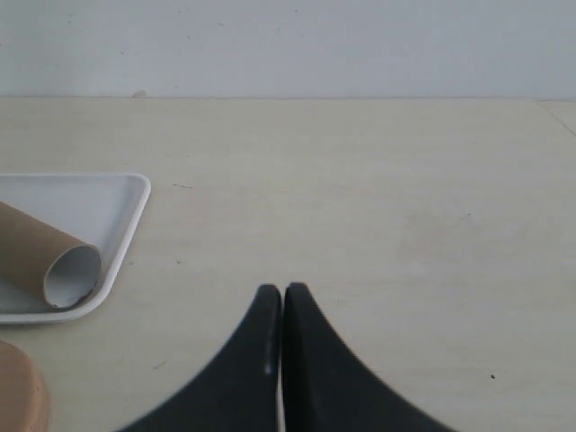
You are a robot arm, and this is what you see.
Operator: Pixel <137, 399> is how far from the camera? A rough figure will do. Tell me briefly.
Robot: Maybe 28cm.
Operator: distance between pixel <364, 130> and pixel <153, 332>? A rough figure will do. Answer in a sentence.
Robot: They're about 37cm apart.
Operator: Pixel <435, 286> and pixel <287, 138>: which is further from the camera? Answer in a sentence.
Robot: Pixel <287, 138> is deeper.
Operator: Which sits further from the lens, pixel <153, 332> or pixel <359, 103>? Answer in a sentence.
Robot: That would be pixel <359, 103>.
Operator: what is distance of pixel <150, 117> to the camera
A rough figure will do. Answer in a sentence.
Robot: The depth is 62cm.
